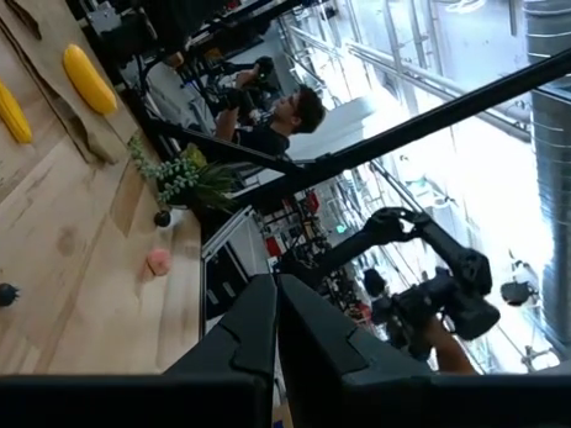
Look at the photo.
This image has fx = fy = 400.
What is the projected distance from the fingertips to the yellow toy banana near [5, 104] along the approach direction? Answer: Approximately 0.261 m
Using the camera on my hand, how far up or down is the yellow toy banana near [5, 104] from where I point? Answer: Up: 0.037 m
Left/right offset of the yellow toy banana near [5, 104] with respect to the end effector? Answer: Left: 0.219 m
